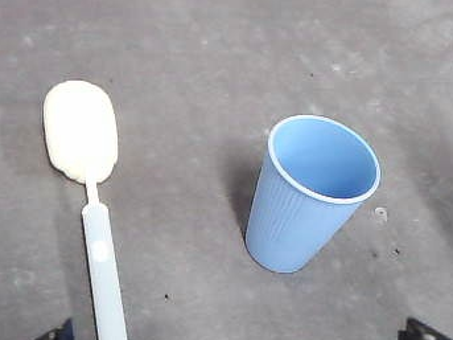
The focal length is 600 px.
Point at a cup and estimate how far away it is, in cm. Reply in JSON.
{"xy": [321, 170], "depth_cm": 46.3}
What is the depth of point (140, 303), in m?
0.429
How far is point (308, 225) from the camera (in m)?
0.418
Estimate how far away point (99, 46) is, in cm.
58.9
